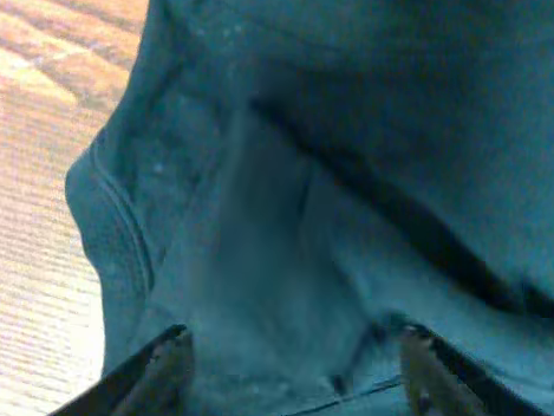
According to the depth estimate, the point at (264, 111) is 14.0 centimeters from the camera.
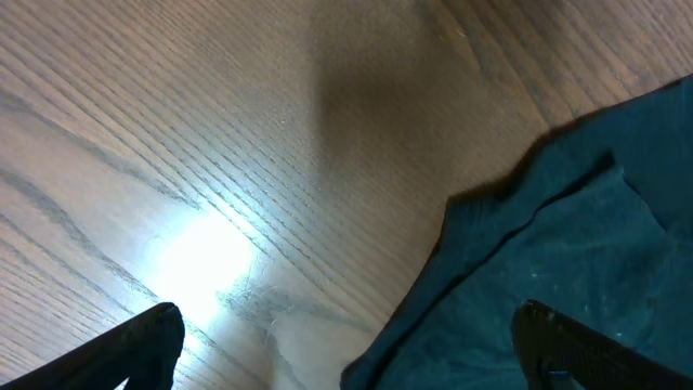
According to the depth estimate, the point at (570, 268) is 25.7 centimeters from the camera.
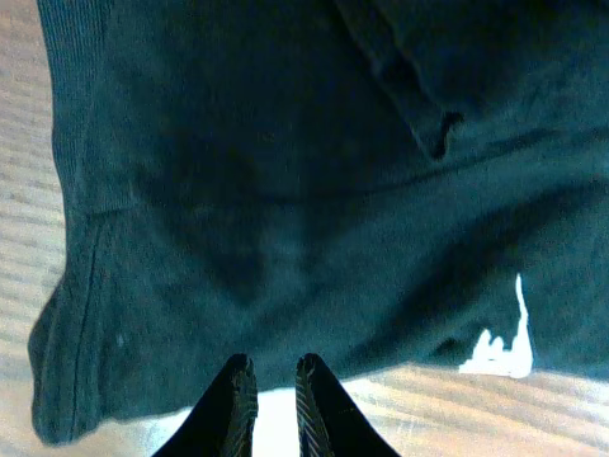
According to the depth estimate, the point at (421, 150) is 11.1 centimeters from the camera.
